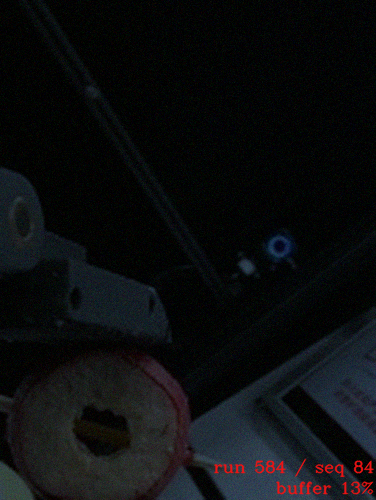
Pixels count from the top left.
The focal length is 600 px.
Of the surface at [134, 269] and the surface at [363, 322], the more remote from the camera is the surface at [363, 322].
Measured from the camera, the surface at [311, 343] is 1.74 m away.
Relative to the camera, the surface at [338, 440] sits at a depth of 1.63 m.
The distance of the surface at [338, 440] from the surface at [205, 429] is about 0.42 m.
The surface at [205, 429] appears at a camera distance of 1.83 m.
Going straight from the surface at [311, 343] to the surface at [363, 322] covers 0.26 m.
